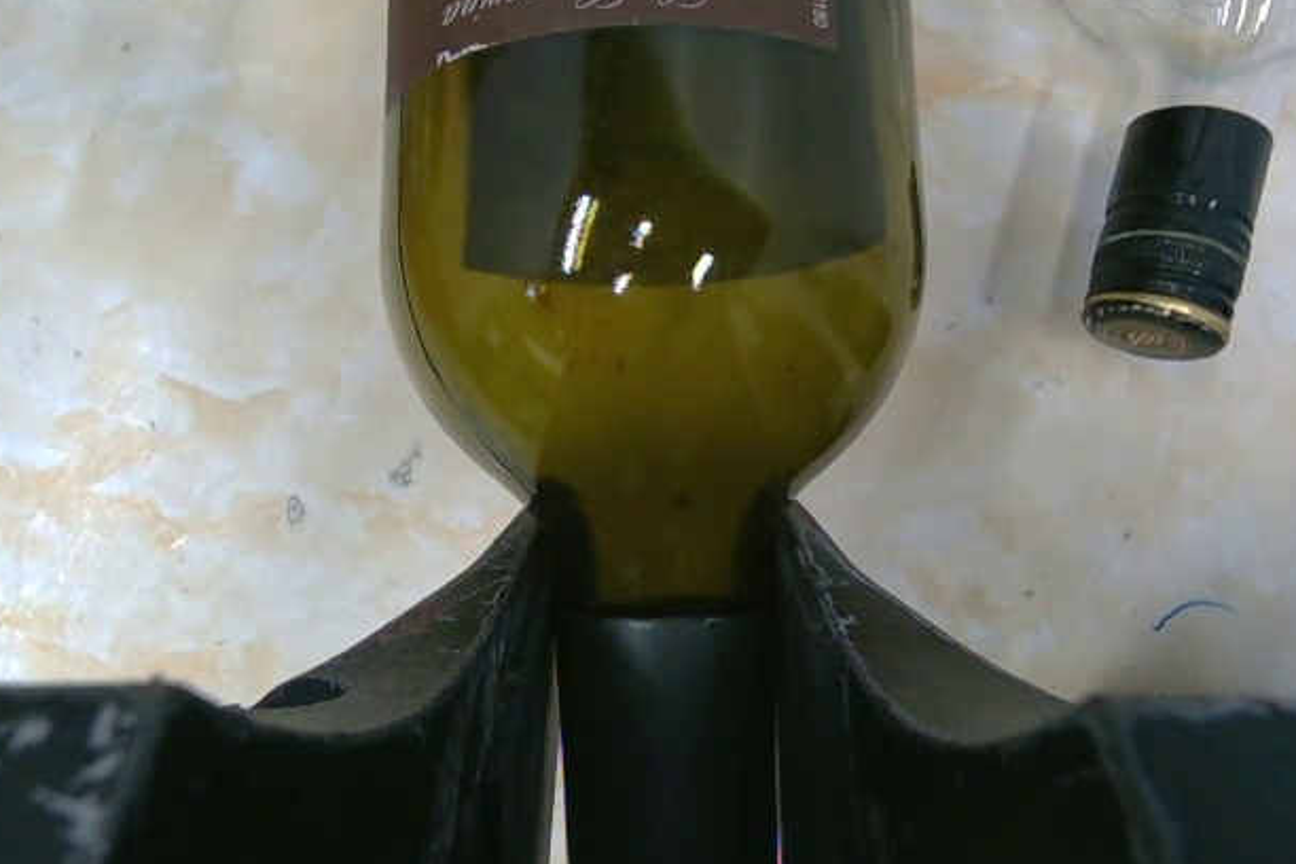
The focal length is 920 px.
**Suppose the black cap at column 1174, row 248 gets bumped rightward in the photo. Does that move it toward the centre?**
no

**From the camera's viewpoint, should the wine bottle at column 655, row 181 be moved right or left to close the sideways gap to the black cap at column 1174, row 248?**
right

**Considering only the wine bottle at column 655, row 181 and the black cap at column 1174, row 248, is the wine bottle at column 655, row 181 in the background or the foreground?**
the foreground

